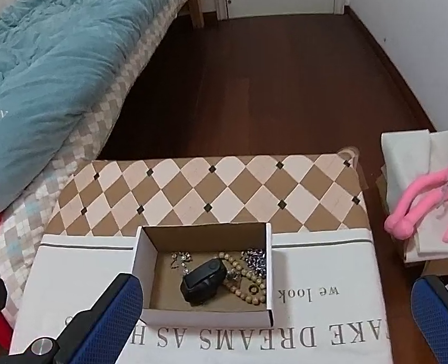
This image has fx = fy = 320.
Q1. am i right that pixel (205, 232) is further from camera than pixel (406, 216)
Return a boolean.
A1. false

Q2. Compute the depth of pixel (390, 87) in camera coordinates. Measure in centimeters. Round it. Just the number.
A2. 140

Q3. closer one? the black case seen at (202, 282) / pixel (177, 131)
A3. black case seen at (202, 282)

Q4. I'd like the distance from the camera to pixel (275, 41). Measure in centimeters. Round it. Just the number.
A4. 183

